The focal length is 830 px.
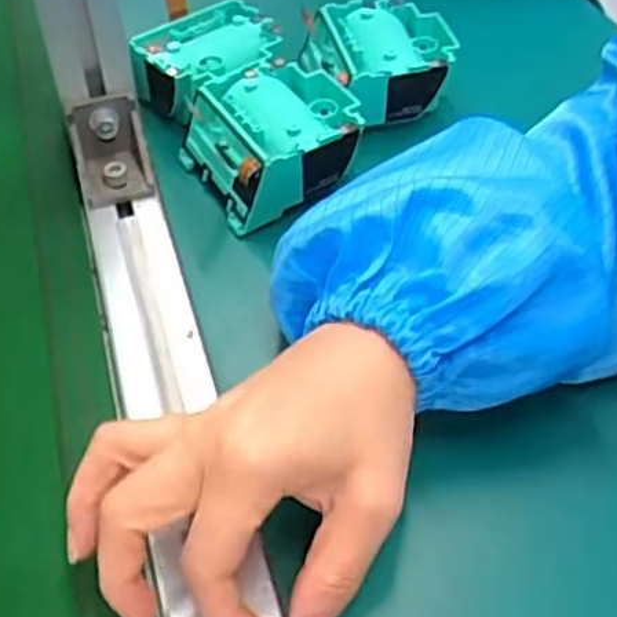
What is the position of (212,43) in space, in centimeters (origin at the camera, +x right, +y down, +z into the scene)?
(-5.2, -14.5, 44.0)

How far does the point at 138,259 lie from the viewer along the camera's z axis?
0.392 meters

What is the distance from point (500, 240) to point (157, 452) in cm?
13.8

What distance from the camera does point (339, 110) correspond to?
1.320 ft

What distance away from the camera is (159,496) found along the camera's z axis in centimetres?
26.9

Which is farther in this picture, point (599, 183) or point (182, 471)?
point (599, 183)

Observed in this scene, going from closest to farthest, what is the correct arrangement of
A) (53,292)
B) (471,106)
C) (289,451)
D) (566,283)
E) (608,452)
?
(289,451)
(566,283)
(608,452)
(53,292)
(471,106)

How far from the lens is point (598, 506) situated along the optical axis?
1.057ft

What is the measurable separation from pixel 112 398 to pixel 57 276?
83 millimetres

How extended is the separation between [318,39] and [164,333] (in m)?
0.204

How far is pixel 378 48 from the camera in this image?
1.433ft

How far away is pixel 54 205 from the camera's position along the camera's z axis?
0.432 m

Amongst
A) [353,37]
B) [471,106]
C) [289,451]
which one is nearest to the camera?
[289,451]

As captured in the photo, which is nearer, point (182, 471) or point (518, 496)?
point (182, 471)

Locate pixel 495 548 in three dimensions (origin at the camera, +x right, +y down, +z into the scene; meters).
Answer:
(0.064, 0.083, 0.309)

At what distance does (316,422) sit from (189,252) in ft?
0.520

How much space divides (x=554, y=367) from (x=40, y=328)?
0.218m

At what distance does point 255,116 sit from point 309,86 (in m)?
0.043

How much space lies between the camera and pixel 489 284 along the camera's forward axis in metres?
0.290

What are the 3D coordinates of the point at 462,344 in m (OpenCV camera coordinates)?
(0.052, 0.012, 0.292)

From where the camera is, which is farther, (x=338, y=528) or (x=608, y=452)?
(x=608, y=452)

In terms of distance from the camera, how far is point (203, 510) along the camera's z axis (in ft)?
0.856

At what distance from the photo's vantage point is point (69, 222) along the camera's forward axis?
42.3cm
